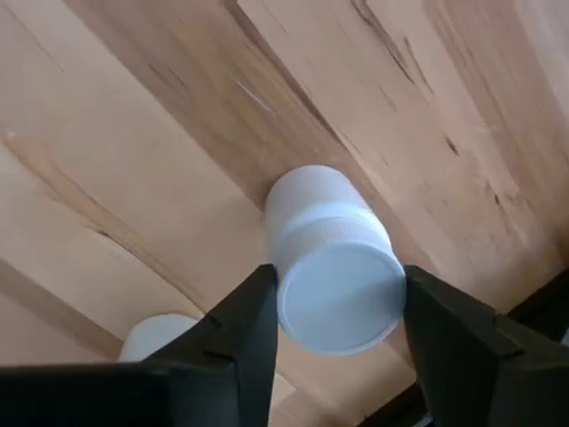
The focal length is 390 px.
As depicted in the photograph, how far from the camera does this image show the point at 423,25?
0.144 meters

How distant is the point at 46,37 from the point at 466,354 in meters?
0.149

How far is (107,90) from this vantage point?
137 mm

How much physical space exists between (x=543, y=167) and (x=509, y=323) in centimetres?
13.8

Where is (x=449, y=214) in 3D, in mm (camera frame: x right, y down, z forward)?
(76, 0, 175)

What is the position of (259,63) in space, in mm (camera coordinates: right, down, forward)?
(-9, -54, 140)

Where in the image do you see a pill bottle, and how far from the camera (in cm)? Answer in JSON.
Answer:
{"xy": [331, 267], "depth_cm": 9.5}

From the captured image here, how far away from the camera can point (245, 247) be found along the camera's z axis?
0.543 feet

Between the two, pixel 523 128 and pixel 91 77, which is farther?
pixel 523 128

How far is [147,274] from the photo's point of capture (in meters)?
0.163

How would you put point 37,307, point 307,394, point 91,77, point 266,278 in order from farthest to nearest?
point 307,394 > point 37,307 > point 91,77 > point 266,278

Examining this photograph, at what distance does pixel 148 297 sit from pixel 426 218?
12.6 centimetres

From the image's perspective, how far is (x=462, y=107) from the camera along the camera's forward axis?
6.21 inches

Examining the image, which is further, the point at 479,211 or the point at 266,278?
the point at 479,211

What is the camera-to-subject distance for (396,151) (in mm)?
160

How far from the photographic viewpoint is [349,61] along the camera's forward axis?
0.145 meters

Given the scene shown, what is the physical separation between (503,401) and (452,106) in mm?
129

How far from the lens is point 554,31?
5.97 inches
